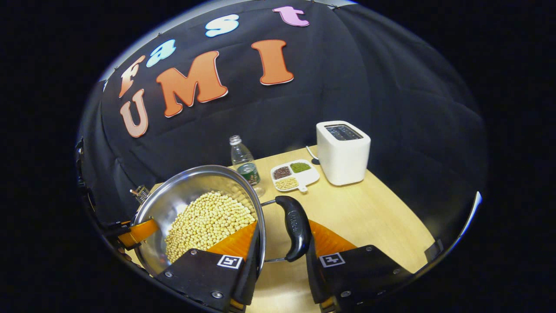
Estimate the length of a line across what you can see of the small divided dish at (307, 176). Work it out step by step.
Physical span: about 15.7 cm
Edge pixels: (273, 183), (317, 171)
Span in pixels = sqrt((317 - 273)^2 + (183 - 171)^2) = 46 px
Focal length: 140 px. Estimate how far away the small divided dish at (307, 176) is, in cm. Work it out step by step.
Distance from the camera = focal length * physical span / span in pixels = 140 * 15.7 / 46 = 47.8 cm
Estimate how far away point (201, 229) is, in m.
0.164
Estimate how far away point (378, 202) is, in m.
0.289
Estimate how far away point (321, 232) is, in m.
0.103
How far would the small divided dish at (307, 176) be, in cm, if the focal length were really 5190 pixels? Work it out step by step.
Distance from the camera = focal length * physical span / span in pixels = 5190 * 15.7 / 46 = 1771.4 cm
